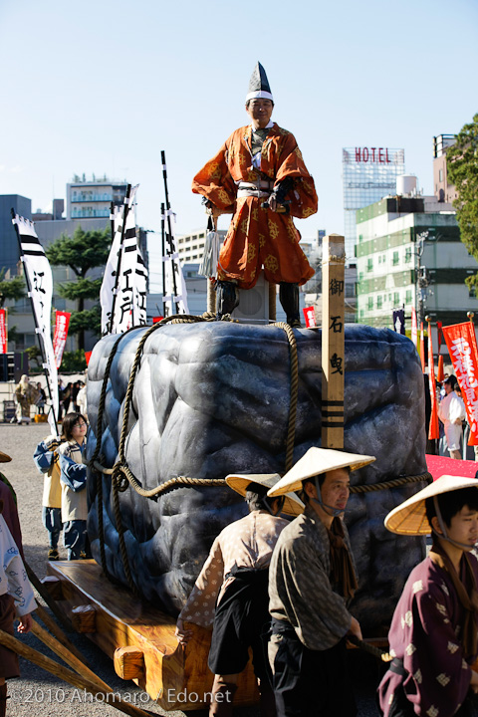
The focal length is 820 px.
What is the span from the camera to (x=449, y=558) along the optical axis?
2652 millimetres

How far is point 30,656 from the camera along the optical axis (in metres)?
3.70

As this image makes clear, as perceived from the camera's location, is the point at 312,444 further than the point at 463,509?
Yes

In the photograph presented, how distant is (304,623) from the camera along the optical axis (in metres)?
2.94

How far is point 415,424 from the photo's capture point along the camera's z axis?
4.78 meters

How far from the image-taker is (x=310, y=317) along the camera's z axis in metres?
17.8

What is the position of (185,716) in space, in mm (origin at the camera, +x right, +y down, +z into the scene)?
(-276, 1857, 4254)

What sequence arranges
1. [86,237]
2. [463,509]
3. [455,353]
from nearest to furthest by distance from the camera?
[463,509] < [455,353] < [86,237]

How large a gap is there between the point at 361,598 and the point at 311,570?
1.71 meters

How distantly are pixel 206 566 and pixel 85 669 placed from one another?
87 centimetres

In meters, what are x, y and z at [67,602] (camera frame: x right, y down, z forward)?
(-1.21, 1.72, 5.76)

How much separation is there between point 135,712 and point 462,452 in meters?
10.3

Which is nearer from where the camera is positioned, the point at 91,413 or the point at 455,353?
the point at 91,413

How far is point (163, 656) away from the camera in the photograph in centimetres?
397

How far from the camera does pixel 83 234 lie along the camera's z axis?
143 feet

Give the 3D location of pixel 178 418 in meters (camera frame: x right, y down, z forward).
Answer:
(-0.32, 0.32, 4.41)

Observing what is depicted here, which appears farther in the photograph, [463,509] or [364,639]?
[364,639]

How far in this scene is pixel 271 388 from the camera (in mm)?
4324

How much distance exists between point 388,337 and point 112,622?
2.29 meters

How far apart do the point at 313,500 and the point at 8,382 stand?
104 feet

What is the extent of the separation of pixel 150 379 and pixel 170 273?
9854 mm

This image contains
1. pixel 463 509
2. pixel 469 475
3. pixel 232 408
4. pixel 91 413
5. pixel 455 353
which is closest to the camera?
pixel 463 509

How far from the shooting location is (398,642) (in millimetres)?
2637
